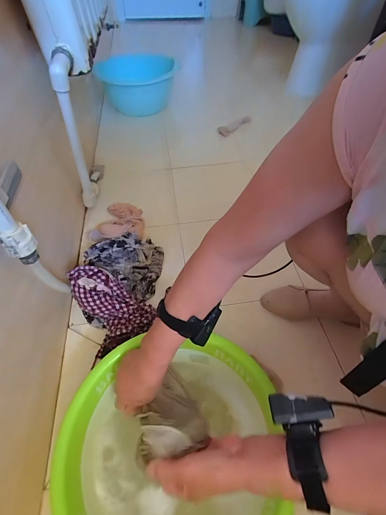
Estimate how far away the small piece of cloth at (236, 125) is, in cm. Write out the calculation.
Opposite edges: (218, 133), (251, 119)
True size ≈ 16.1 cm
Apparent size = √((251 − 218)² + (133 − 119)²) = 36 px
Focal length ≈ 260 px
Depth = focal length × true size ÷ apparent size = 260 × 16.1 ÷ 36 = 116.3 cm
